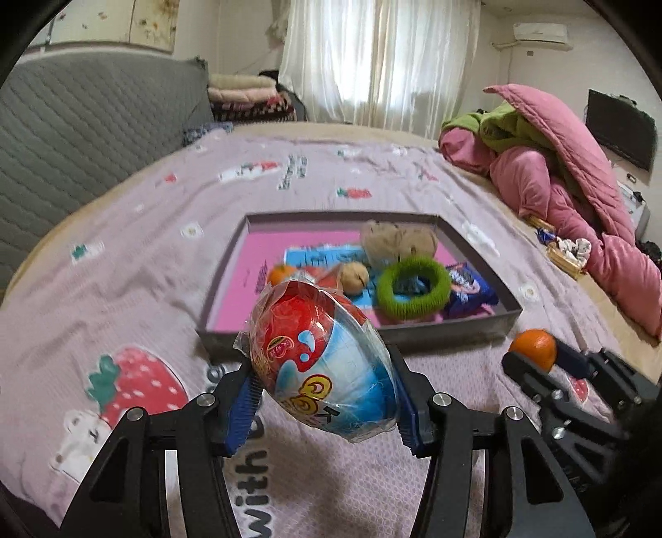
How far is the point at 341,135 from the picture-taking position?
1.056m

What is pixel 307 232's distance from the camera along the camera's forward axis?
1.204 feet

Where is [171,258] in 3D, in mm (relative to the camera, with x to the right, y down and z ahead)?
(-206, -34, 295)

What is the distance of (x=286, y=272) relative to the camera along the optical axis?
24.6 cm

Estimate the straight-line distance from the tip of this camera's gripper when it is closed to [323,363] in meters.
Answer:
0.053

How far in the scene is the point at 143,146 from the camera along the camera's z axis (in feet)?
2.359

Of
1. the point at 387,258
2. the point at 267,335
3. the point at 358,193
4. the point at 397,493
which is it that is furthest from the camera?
the point at 358,193

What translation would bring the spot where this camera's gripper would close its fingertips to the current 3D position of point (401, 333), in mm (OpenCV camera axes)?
(60, 5, 63)

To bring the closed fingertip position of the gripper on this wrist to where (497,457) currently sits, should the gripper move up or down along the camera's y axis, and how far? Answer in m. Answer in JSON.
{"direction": "down", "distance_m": 0.020}

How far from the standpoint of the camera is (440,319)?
23.1 cm

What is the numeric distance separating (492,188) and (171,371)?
93.4 cm

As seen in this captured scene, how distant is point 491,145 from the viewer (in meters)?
0.719

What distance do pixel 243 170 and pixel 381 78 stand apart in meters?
2.519

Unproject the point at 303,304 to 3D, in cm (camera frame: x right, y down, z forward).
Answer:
(-0.8, 0.7, 8.7)

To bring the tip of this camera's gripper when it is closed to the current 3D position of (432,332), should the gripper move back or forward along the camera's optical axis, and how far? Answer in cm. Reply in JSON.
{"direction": "forward", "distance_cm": 6.6}

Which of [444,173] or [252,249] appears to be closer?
[252,249]

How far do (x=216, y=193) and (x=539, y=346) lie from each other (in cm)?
53.5

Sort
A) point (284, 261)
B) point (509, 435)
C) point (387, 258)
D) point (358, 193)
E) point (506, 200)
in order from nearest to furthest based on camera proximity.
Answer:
point (509, 435) < point (387, 258) < point (284, 261) < point (358, 193) < point (506, 200)

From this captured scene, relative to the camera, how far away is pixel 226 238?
0.340 metres

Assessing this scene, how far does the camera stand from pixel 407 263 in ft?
0.840

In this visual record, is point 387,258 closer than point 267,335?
No

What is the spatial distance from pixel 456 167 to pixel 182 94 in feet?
4.725

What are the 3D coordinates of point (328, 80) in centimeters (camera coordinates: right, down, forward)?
(2.0, -210.5, 202.9)

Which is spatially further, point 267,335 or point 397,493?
point 397,493

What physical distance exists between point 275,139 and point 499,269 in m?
0.892

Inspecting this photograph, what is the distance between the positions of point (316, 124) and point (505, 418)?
169.7 cm

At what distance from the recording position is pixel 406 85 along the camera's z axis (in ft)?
6.866
